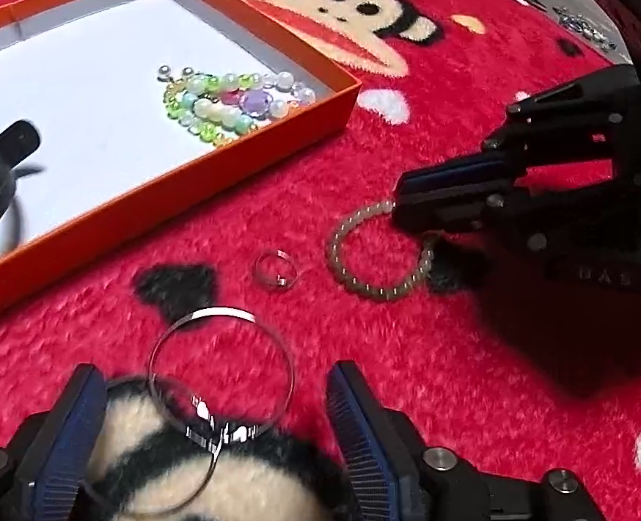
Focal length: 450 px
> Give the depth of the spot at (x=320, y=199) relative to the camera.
0.203 m.
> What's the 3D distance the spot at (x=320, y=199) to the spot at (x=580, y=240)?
0.114 m.
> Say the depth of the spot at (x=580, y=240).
0.142 m.
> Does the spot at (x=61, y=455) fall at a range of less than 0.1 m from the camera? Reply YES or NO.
YES.
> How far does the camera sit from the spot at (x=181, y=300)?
0.161 m.
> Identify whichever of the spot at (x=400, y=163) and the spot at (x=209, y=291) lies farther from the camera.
The spot at (x=400, y=163).
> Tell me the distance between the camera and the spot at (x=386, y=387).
0.158 m.
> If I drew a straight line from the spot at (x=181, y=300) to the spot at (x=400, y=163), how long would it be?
0.131 m.
